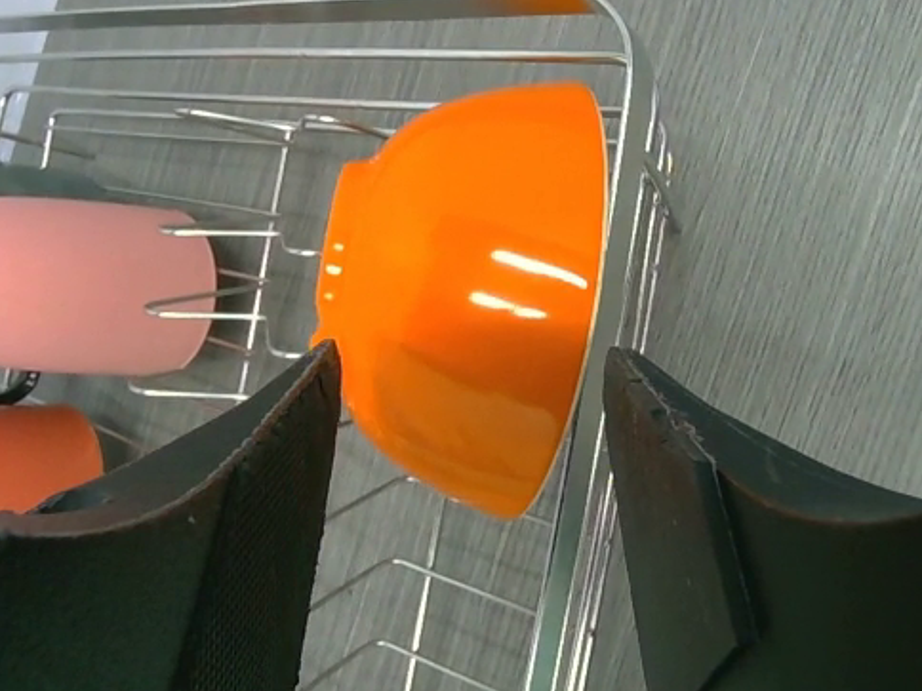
- The dish rack at 454,613 stays where it is. Does the pink cup need to be moved left or right to reach it?
= right
- Work out the camera-relative left/right, up/down and forward/back move that takes the pink cup at 31,284 to the spot where the orange bowl at 460,276 is. In m, please. Use signs: + is right and up and forward.
= [0.165, 0.004, -0.118]
- As seen in the frame, should the orange bowl at 460,276 be carried up or down to reach the dish rack at 454,613?
= down
